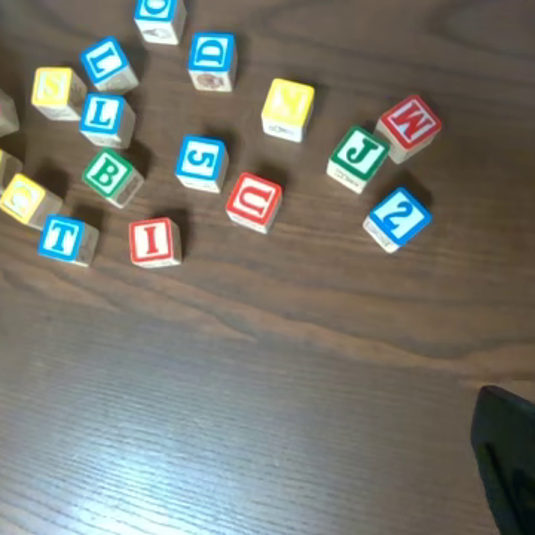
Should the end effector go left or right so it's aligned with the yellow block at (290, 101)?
right
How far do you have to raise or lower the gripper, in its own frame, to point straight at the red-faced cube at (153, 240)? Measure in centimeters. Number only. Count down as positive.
5.3
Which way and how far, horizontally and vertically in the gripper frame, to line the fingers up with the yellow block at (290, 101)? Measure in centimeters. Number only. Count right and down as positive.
[5.3, -3.5]
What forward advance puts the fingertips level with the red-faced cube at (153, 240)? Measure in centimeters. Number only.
24.2
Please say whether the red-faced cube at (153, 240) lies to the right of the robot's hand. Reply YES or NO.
NO
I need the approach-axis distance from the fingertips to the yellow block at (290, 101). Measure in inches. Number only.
11.0
